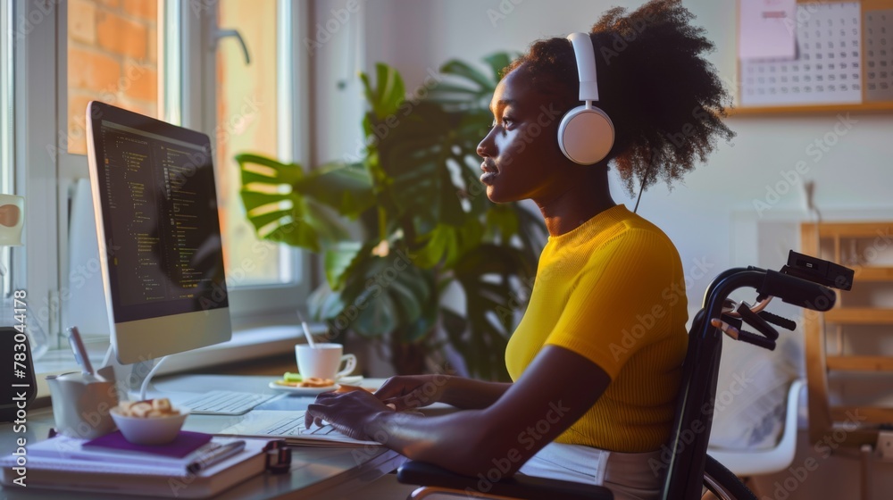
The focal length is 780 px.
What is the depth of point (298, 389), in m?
1.422
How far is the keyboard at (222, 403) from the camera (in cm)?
134.6
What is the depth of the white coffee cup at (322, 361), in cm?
148.7
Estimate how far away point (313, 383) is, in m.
1.458
